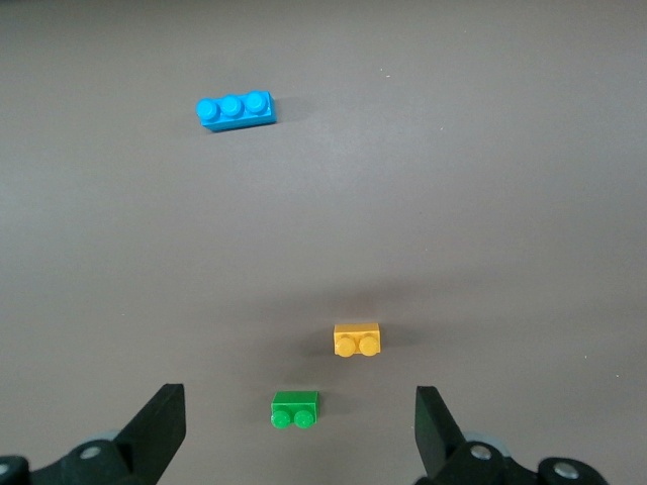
Query: To aim the TCP right at the green two-stud brick located at column 295, row 409, is that up or down in the image?
Result: down
Query: How much do the fingers need to go left or right to get in line with the green two-stud brick located at column 295, row 409?
Result: left: 3.3 cm
Query: From the fingertips, how far forward (along the gripper axis) is the green two-stud brick located at column 295, row 409?
Result: approx. 35.8 cm
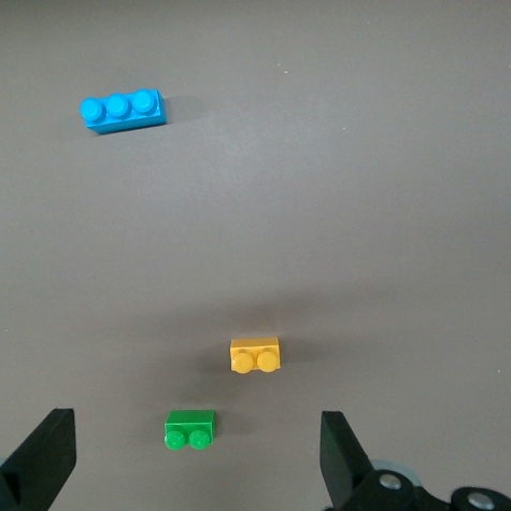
Query: To aim the TCP right at the green brick located at column 189, row 430, is that up or down in the image?
Result: down
Query: How much do the fingers need to go left or right to get in line with the green brick located at column 189, row 430?
Result: left: 3.7 cm
Query: From the fingertips, how far forward (along the gripper axis) is the blue brick located at column 123, row 111?
Result: approx. 34.2 cm
